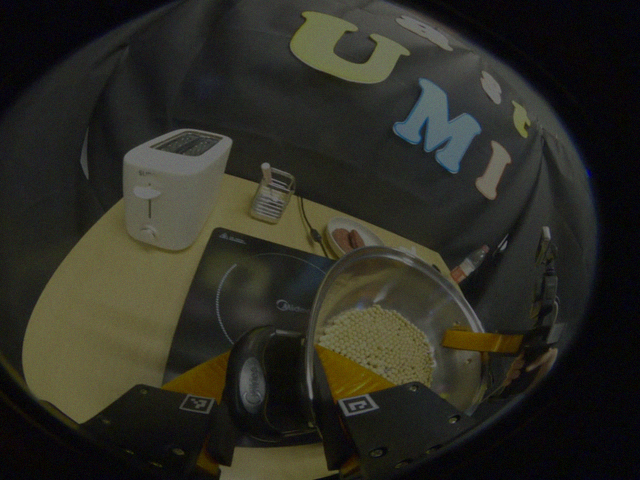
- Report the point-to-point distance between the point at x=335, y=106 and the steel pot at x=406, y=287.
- 429 mm
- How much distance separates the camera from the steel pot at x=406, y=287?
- 275 mm
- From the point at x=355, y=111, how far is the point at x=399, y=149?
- 160 mm
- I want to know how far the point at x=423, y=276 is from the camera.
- 274 mm
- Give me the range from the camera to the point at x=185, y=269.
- 247 mm
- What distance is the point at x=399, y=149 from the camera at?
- 480 mm
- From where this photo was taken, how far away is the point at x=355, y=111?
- 397 mm
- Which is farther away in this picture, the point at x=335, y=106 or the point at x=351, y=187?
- the point at x=351, y=187
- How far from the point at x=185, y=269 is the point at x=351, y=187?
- 448 mm
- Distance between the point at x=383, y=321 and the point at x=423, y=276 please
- 92 mm
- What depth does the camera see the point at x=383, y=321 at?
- 246 mm
